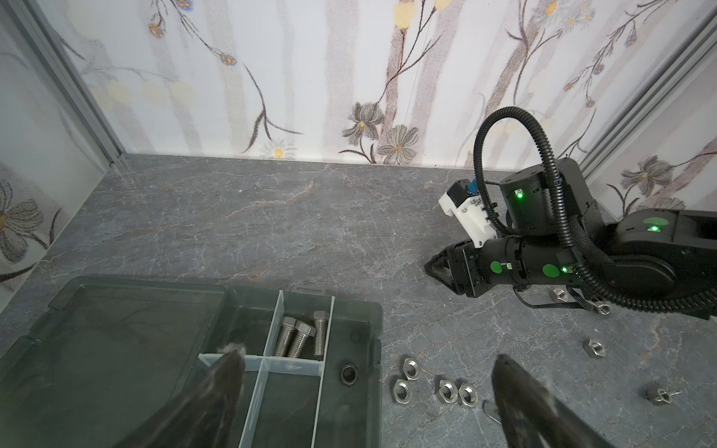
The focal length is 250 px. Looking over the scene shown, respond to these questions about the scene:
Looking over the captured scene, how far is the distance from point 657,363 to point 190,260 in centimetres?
74.6

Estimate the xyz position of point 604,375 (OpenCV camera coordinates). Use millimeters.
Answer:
(352, 215, 371)

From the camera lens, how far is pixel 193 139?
20.53 inches

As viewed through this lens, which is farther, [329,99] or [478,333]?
[329,99]

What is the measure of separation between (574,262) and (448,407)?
21.8 cm

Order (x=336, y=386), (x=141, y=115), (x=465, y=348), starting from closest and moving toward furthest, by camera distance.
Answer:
(x=336, y=386), (x=465, y=348), (x=141, y=115)

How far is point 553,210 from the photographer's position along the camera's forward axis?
9.19 inches

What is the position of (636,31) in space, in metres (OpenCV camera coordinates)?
(0.570, -0.375, 0.527)

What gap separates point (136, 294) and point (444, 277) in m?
0.430

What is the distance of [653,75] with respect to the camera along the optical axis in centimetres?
59.8

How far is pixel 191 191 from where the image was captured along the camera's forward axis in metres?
0.456

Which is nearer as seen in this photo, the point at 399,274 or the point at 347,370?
the point at 347,370

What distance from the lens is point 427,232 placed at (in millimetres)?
491

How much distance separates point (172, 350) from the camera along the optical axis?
301 mm

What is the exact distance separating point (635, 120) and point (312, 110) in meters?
0.814

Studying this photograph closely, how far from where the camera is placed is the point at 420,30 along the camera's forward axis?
0.461 meters

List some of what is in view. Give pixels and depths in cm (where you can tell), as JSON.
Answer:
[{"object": "organiser tray", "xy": [360, 419], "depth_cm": 28.6}, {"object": "loose silver hex nuts", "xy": [446, 389], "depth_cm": 32.3}, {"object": "wing nut", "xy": [659, 396], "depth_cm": 35.5}, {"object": "dark ring-shaped nut", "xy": [349, 374]}]

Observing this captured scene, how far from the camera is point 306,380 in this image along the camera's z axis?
0.983 ft
